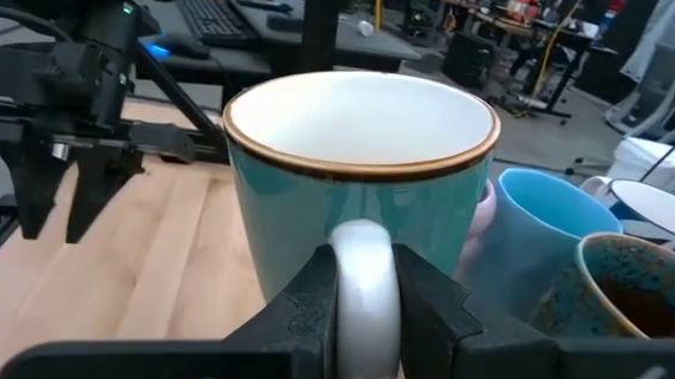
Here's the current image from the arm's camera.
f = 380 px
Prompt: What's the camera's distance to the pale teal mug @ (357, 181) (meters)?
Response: 0.10 m.

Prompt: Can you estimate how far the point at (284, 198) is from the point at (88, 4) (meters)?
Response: 0.31 m.

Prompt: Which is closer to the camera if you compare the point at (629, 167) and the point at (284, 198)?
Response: The point at (284, 198).

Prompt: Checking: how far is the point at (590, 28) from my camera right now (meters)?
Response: 3.89 m.

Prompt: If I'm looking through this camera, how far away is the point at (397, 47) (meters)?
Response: 1.08 m.

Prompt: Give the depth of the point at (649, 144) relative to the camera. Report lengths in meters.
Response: 2.42 m.

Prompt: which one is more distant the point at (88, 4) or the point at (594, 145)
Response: The point at (594, 145).

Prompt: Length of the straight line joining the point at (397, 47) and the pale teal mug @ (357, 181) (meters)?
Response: 1.07 m.

